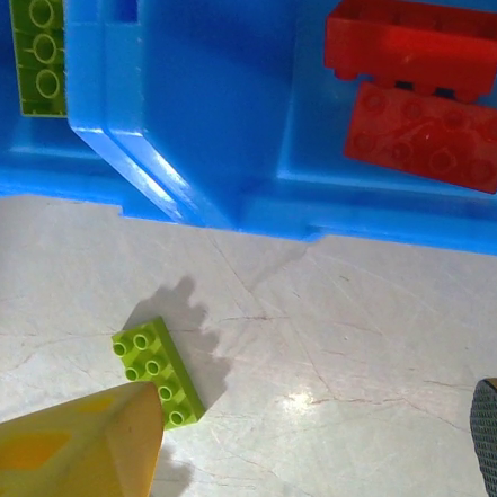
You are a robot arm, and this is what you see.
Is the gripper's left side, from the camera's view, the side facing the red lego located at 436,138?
no

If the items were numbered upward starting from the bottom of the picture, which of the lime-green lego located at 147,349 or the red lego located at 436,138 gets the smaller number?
the lime-green lego

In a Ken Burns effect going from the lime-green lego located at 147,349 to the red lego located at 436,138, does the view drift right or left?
right

